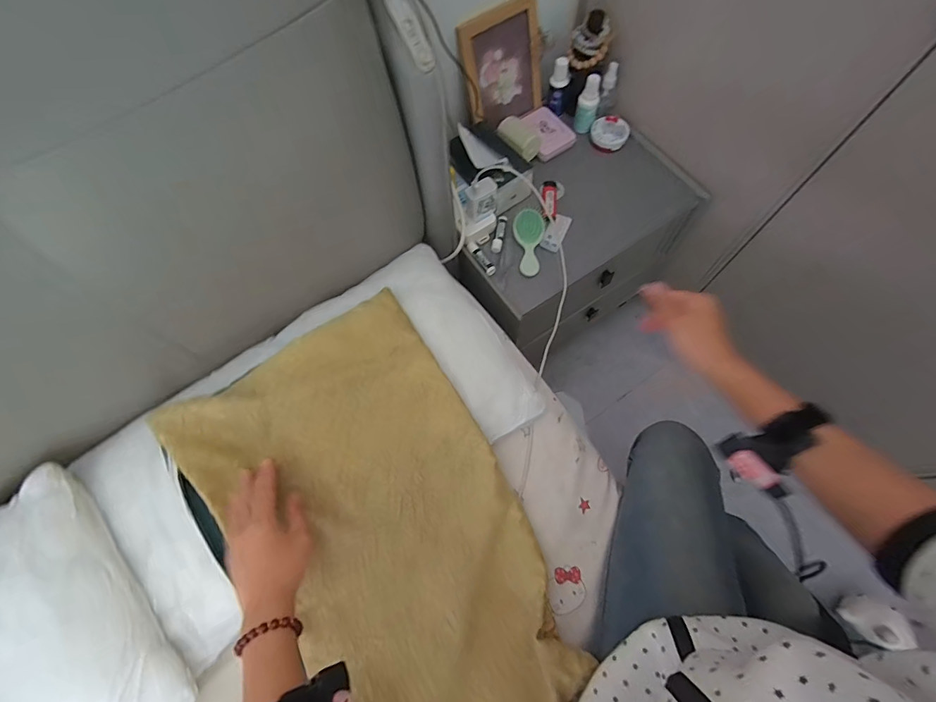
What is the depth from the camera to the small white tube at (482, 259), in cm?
72.6
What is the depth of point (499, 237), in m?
0.740
